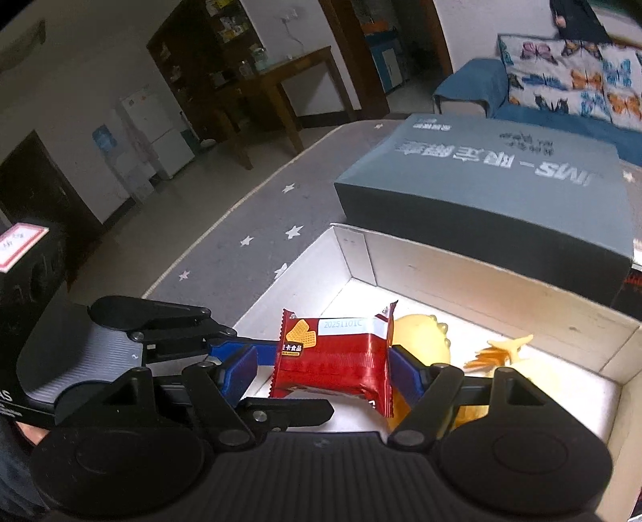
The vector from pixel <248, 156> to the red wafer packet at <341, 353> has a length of 115.3 inches.
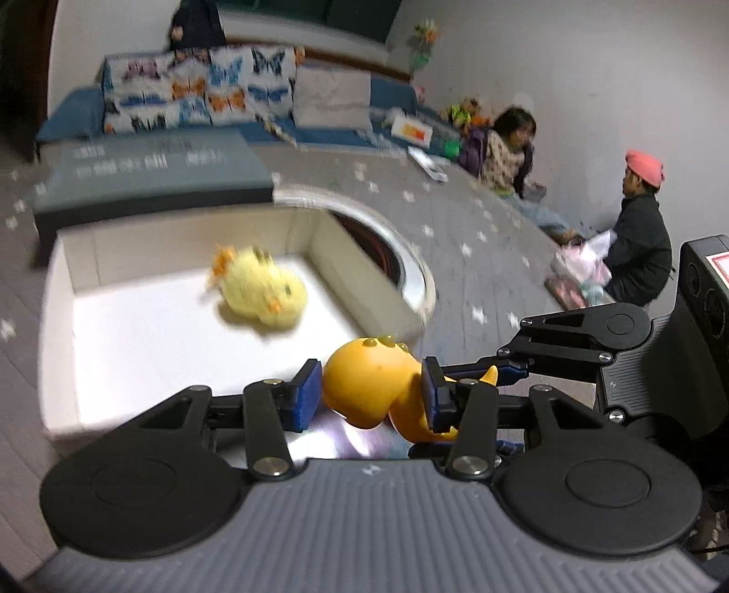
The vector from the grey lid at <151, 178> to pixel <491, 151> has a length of 57.1 inches.
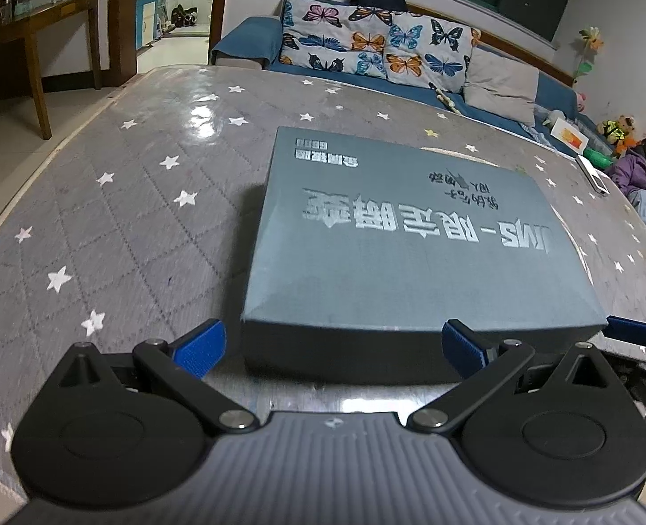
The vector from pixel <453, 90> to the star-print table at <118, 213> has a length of 78.8 inches.
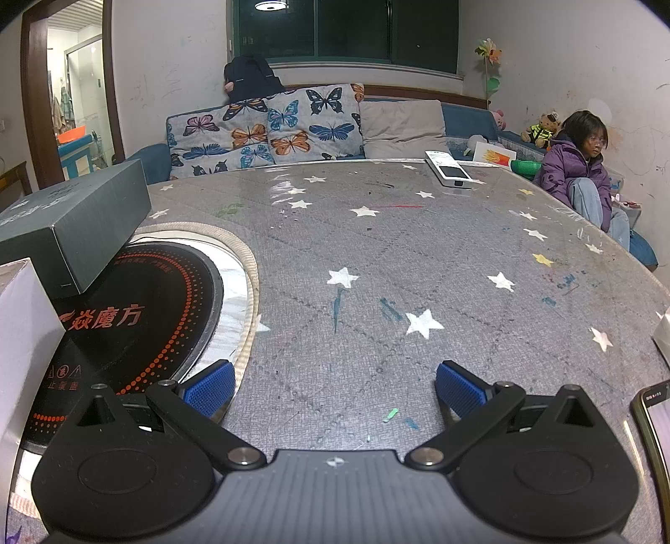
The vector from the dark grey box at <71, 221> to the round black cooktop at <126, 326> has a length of 4.5 inches.
